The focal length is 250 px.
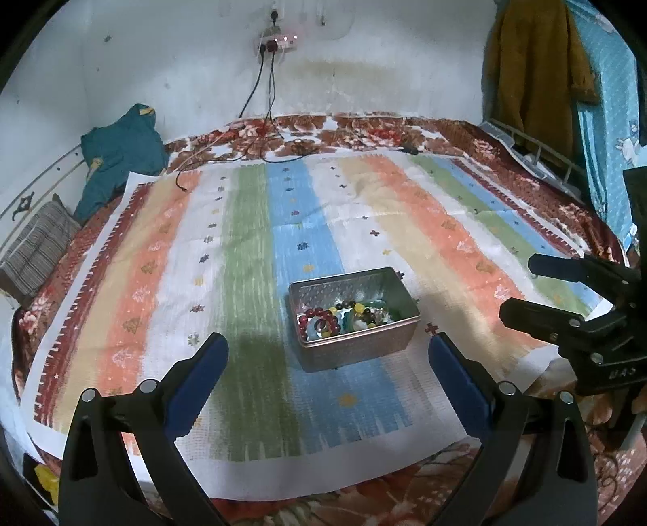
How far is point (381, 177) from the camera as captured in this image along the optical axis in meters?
0.685

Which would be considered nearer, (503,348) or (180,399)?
(180,399)

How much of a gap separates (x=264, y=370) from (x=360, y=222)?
0.353m

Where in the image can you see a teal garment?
(121, 154)

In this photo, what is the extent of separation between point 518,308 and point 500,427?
8.4 centimetres

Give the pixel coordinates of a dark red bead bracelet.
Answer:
(313, 320)

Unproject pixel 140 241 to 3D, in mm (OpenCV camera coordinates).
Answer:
(-444, -60, 465)

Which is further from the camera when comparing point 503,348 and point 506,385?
point 503,348

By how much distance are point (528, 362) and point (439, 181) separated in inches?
24.11

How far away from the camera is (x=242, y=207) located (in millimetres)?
559

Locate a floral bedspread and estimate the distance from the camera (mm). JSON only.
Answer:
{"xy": [356, 126], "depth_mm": 953}

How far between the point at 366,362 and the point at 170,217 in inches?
22.17

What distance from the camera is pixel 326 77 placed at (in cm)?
87.7

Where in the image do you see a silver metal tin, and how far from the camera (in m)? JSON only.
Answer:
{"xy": [356, 348], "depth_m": 0.269}

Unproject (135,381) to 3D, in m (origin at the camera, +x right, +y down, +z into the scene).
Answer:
(-0.265, 0.157, 0.238)

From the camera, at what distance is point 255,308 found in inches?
13.77

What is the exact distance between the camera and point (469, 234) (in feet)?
1.646

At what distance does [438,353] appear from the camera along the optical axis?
0.328 ft

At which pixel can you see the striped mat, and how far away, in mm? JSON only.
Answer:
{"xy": [251, 259], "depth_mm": 427}

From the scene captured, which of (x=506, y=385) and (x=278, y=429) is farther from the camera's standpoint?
(x=278, y=429)

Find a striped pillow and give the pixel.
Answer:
[37, 247]

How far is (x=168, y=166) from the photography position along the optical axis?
765 millimetres

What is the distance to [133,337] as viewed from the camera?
0.953 ft
